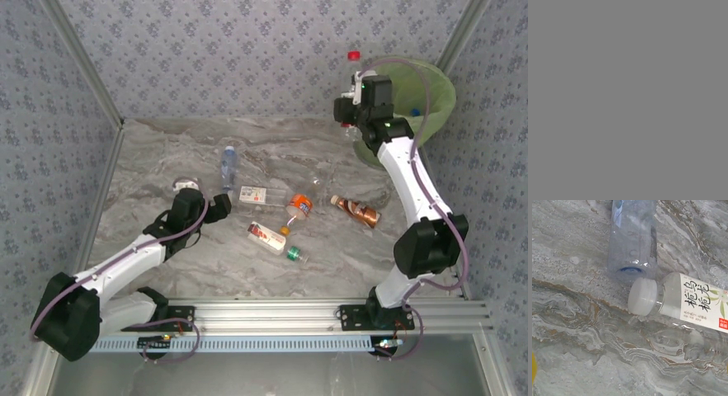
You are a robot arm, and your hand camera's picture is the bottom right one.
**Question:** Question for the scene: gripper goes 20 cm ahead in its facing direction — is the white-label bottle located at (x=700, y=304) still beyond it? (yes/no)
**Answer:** no

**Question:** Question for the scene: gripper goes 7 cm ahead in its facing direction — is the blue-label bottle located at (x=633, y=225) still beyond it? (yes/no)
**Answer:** yes

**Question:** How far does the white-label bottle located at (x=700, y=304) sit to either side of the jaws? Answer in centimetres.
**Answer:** right 7.4

